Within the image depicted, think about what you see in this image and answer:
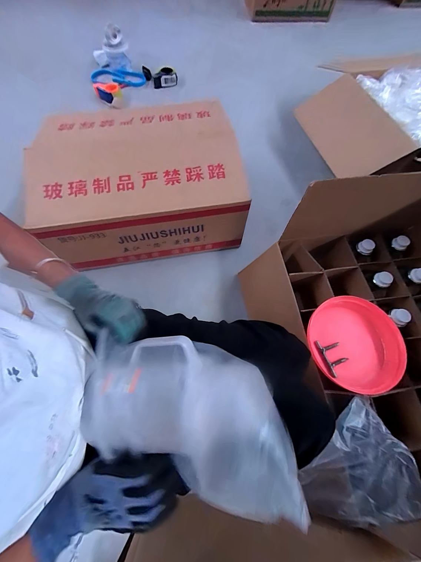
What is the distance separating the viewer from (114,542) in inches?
22.36

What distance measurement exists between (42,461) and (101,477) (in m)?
0.090

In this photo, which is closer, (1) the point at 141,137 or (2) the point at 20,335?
(2) the point at 20,335

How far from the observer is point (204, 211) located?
70.1 centimetres

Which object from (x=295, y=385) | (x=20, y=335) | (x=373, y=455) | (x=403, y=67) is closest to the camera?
(x=20, y=335)

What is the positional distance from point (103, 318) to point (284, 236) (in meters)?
0.567

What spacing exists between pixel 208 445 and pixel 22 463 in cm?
17.1

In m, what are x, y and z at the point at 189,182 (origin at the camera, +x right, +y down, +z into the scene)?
(-0.067, -0.315, 0.709)

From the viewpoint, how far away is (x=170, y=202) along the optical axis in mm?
682

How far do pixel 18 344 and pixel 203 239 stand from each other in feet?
2.238

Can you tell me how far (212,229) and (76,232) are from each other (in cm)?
44.0

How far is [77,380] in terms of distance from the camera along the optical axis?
285mm

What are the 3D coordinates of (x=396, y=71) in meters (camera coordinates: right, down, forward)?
(0.874, -0.986, 1.045)

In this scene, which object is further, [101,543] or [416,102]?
[416,102]

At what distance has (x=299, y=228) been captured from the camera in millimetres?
653

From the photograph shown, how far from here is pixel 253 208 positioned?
3.760ft

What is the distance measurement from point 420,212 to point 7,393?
0.949 m

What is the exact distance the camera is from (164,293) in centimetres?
82.3

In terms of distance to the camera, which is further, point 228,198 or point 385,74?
point 385,74

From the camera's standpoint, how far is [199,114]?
86.6 centimetres

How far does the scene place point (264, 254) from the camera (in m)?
0.745

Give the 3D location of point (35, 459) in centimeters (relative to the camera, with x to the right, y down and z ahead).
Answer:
(-16.9, 17.2, 21.4)

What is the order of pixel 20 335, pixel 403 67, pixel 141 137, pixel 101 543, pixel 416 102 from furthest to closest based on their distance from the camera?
1. pixel 403 67
2. pixel 416 102
3. pixel 141 137
4. pixel 101 543
5. pixel 20 335
